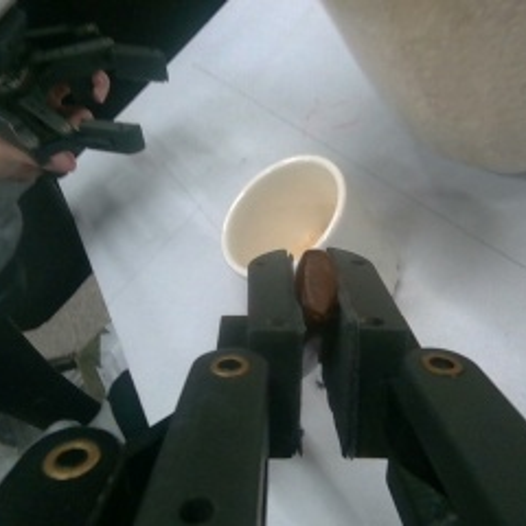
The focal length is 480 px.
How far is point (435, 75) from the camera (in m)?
0.173
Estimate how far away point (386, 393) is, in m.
0.078
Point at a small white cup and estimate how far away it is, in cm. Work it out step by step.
Location: (294, 213)
Edge pixels: (229, 210), (375, 225)
Size in the image = √((375 − 229)² + (225 − 210)²) = 147 px
Real size ≈ 6.8 cm
Depth = focal length × real size ÷ size in the image = 480 × 6.8 ÷ 147 = 22.2 cm
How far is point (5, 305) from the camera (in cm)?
45.1
